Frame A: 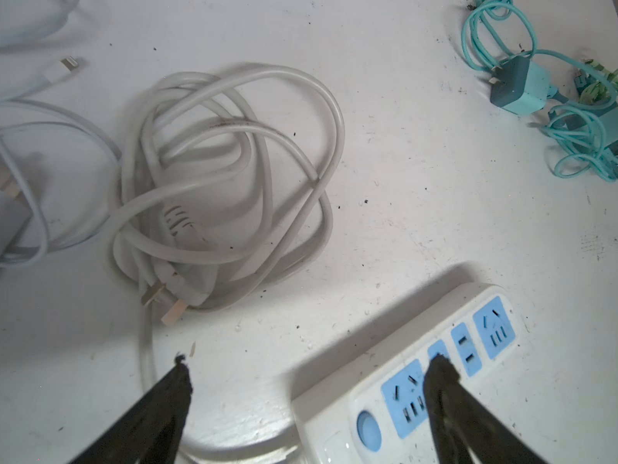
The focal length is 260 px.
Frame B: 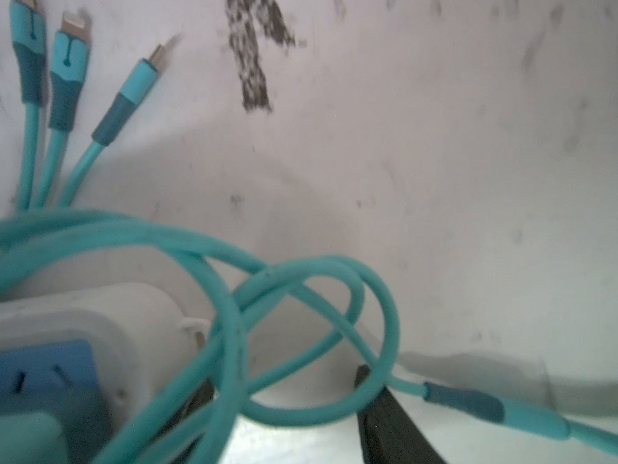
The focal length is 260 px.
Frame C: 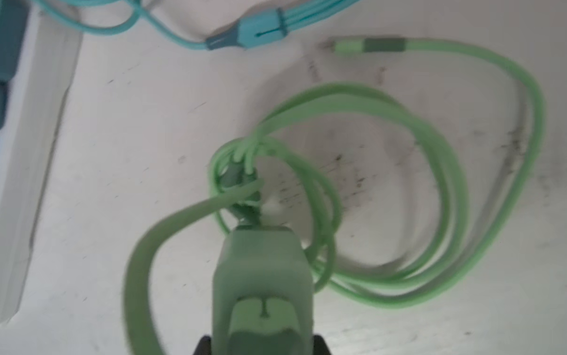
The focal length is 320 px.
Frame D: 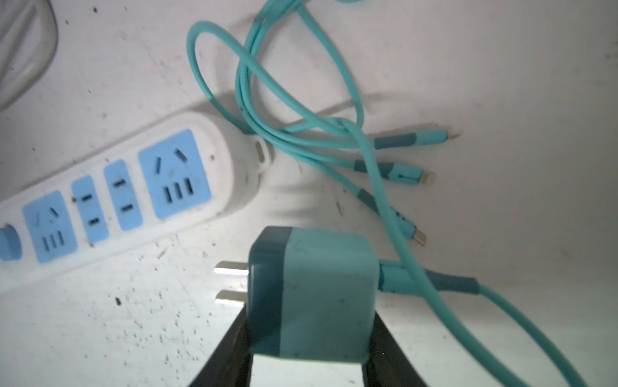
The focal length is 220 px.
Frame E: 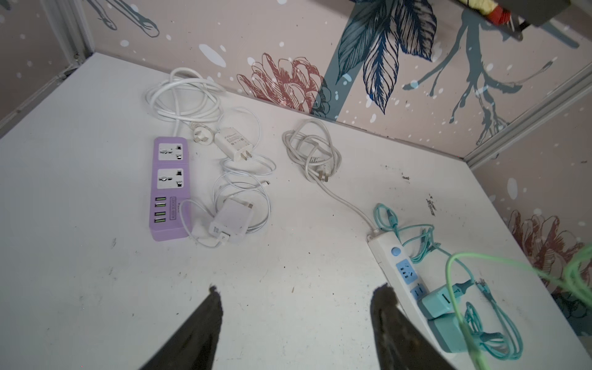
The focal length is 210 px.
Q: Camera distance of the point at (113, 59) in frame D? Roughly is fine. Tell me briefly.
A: About 142mm from the camera.
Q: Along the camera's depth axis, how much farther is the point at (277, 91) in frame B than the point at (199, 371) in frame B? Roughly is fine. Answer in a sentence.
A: The point at (277, 91) in frame B sits 28mm further back.
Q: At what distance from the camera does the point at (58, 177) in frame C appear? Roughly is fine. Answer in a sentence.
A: It's about 187mm away.
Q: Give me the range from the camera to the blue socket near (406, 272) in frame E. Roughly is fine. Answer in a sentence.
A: I'd estimate 367mm.
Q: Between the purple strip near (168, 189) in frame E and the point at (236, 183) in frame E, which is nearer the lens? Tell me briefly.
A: the purple strip near (168, 189) in frame E
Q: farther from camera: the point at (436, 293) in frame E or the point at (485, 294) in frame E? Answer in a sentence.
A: That's the point at (485, 294) in frame E.
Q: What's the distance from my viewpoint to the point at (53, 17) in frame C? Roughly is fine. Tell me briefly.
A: Roughly 166mm from the viewpoint.
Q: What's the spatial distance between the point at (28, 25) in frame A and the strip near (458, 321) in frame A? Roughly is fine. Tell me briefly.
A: Estimated: 335mm.
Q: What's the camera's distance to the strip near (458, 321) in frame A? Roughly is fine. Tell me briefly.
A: About 192mm from the camera.
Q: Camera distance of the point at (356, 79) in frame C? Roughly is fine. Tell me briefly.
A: Close to 153mm.
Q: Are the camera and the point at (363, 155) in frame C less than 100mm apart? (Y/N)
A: N
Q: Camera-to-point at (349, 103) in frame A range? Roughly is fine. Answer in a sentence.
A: It's 224mm away.
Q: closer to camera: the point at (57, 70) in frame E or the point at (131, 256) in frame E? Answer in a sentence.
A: The nearer one is the point at (131, 256) in frame E.
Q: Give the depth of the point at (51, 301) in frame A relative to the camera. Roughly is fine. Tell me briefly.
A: Looks like 141mm.
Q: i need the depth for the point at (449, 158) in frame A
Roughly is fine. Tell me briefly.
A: Looks like 254mm.
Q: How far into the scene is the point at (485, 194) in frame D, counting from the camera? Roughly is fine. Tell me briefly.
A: Depth: 105mm.
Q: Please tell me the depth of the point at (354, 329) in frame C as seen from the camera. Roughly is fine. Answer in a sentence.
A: It's roughly 158mm from the lens.
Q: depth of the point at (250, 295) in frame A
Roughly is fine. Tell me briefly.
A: 175mm, roughly.
